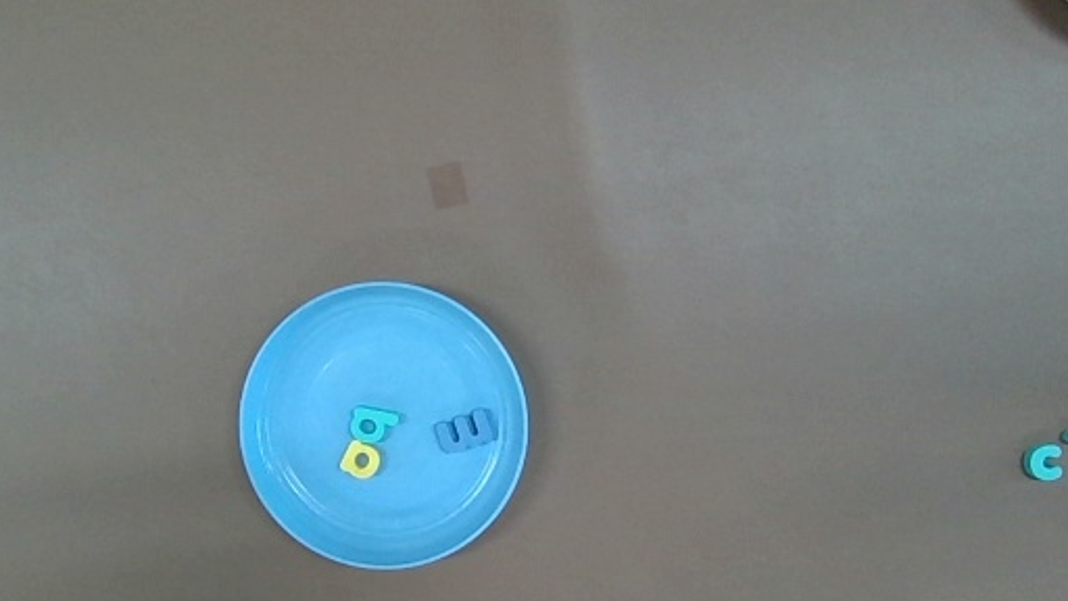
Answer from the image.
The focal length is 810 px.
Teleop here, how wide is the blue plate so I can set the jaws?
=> 19.7cm
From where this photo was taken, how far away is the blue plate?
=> 56.3cm
